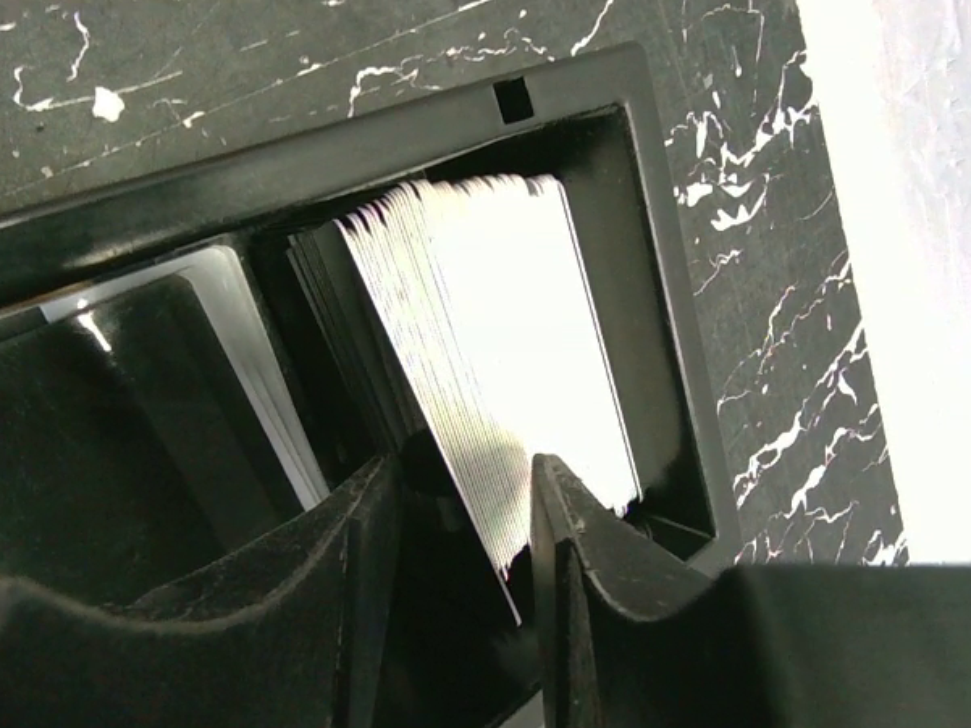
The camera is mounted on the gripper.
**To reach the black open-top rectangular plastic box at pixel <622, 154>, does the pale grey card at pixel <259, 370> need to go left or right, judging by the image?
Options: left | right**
right

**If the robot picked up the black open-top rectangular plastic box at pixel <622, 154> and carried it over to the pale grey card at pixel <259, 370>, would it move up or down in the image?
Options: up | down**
down

